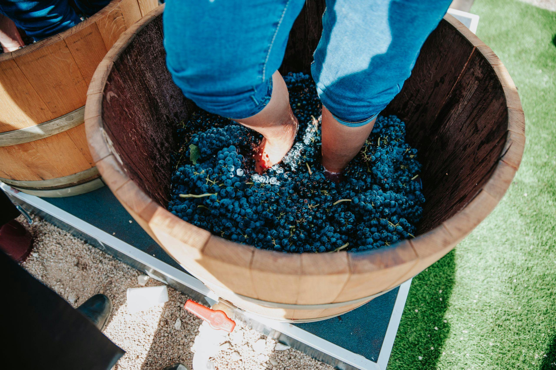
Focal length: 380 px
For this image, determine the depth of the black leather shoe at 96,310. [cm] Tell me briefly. The black leather shoe at 96,310 is at a depth of 101.3 centimetres.
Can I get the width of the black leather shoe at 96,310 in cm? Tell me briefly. The width of the black leather shoe at 96,310 is 9.7 centimetres.
